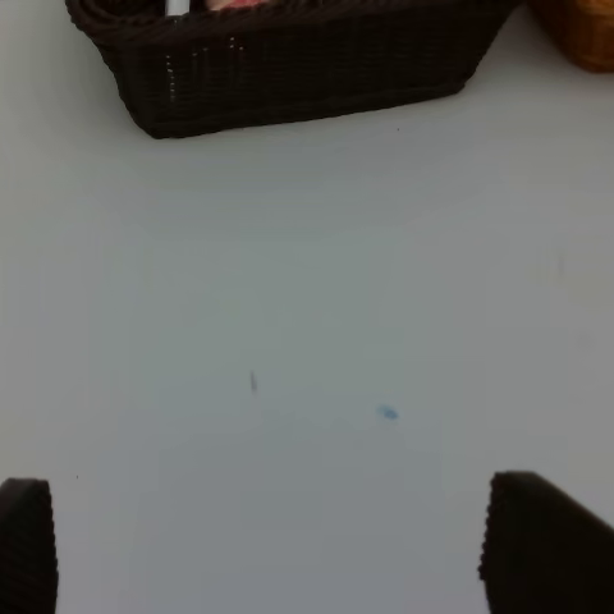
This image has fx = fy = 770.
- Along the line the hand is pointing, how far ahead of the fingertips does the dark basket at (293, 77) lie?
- 421 millimetres
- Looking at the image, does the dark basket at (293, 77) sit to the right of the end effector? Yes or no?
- yes
